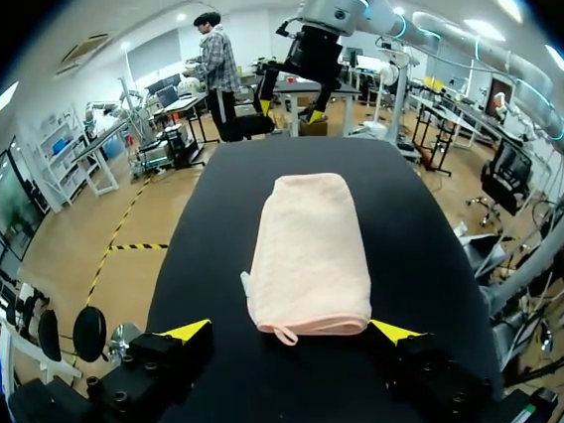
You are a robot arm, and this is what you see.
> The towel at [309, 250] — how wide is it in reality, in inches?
approximately 7.6 in
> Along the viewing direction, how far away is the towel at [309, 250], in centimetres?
approximately 34.2 cm
